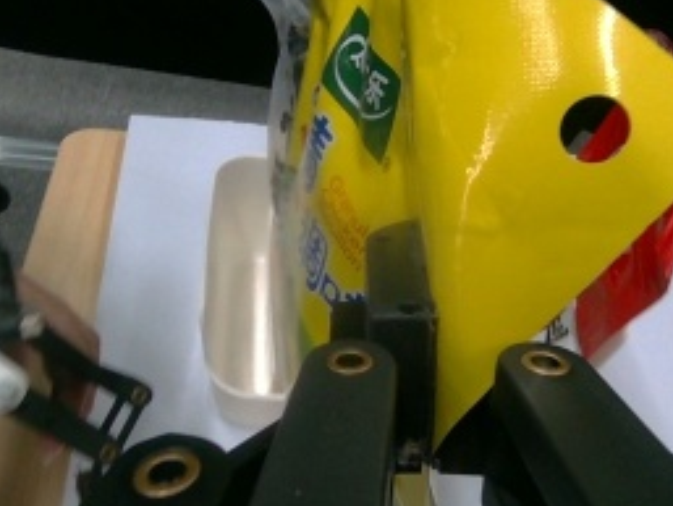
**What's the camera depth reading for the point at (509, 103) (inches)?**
3.0

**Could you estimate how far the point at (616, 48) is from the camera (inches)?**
2.9

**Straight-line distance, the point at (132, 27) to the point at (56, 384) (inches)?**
49.3

